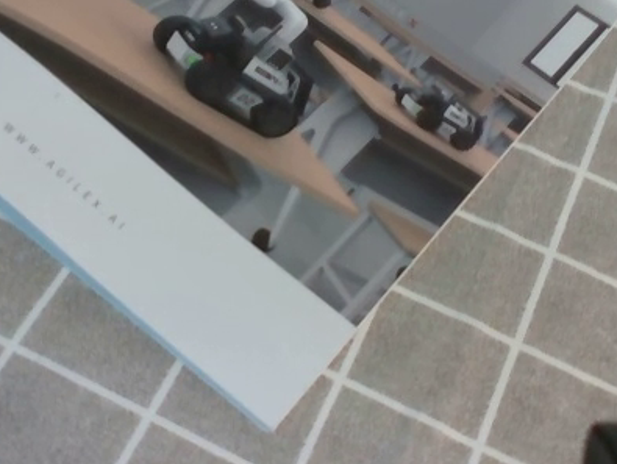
- Give an estimate of the distance between the point at (236, 446) and the point at (196, 455). In millimetres, please. Digits only.
= 13
- I need the actual distance from the point at (52, 247) to the point at (147, 203), not the on-screen one. In millimetres, please. Digits only.
= 35
- What is the true 3D distance from the point at (460, 33) to the point at (224, 433) (millimetres)? Digits only.
= 190
- If I'm looking through this camera, how far away is the point at (236, 446) (millimetres)? Digits only.
= 286
- The point at (52, 247) nearer to the lens than the point at (460, 33)? True or false?
= true
